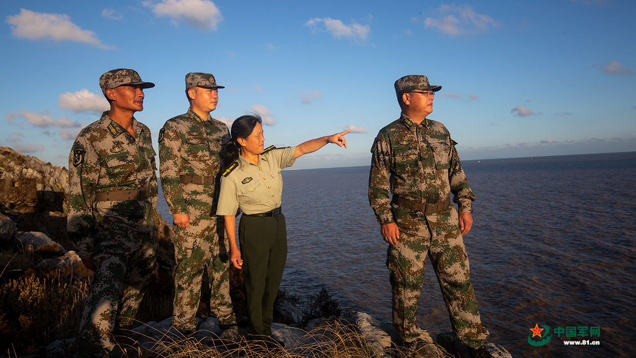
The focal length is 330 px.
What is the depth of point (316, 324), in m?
5.301
